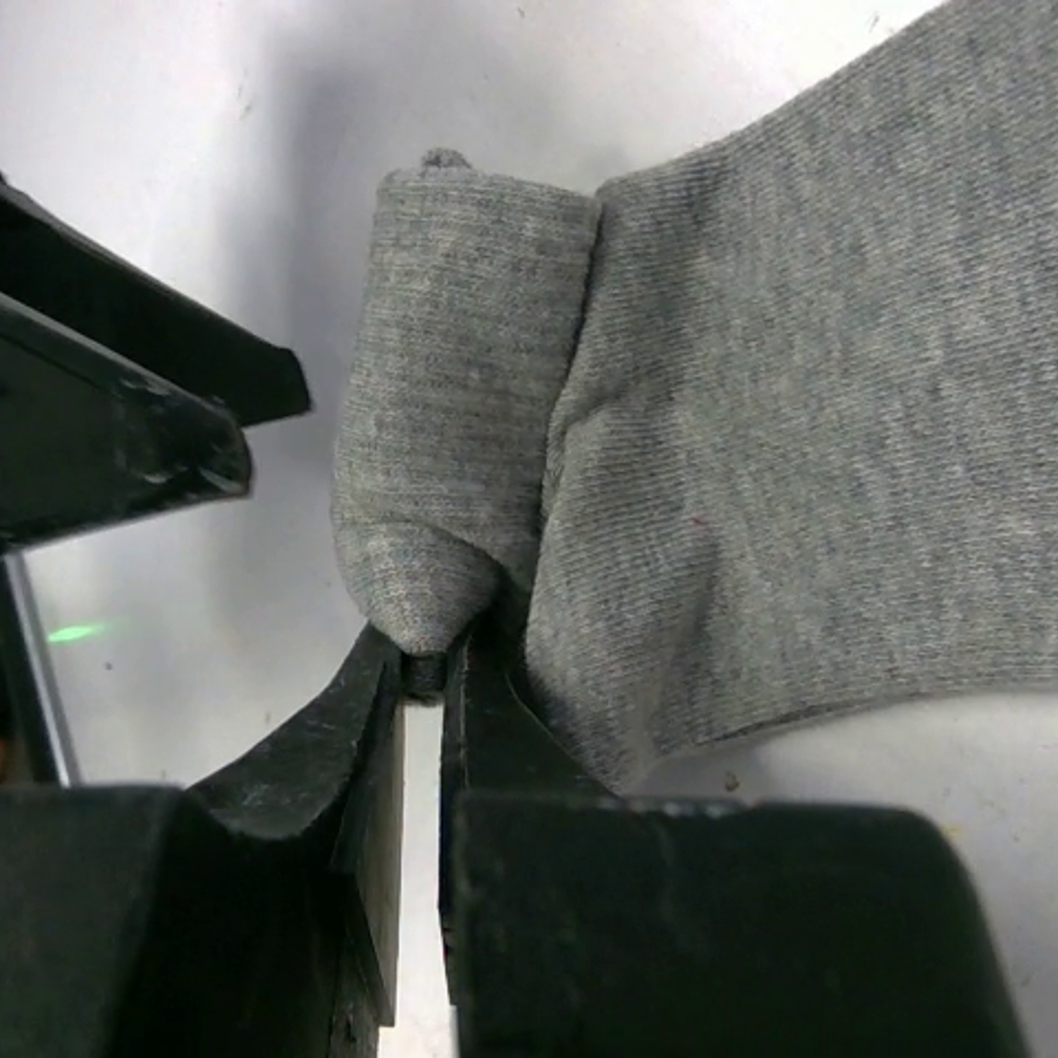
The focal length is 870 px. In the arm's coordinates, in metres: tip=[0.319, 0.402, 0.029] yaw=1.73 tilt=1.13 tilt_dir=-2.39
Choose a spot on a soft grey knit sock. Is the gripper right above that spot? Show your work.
Soft grey knit sock: at (847, 439)
Going straight down, the gripper lands at: (501, 624)
Gap right in the image ≈ 0.066 m
Gap up in the image ≈ 0.031 m
Image right, in the arm's axes = (cos(yaw), sin(yaw)) = (cos(1.73), sin(1.73)) = (-0.159, 0.987)
Image up, in the arm's axes = (-sin(yaw), cos(yaw)) = (-0.987, -0.159)
Move = gap right × image right + gap up × image up = 0.066 × (-0.159, 0.987) + 0.031 × (-0.987, -0.159) = (-0.041, 0.060) m
Goal = tip + move = (0.319, 0.402) + (-0.041, 0.060) = (0.278, 0.462) m
Length of the move = √((-0.041)² + 0.060²) = 0.073 m
Lined up (within 0.02 m)? 0.073 ≥ 0.02, so no
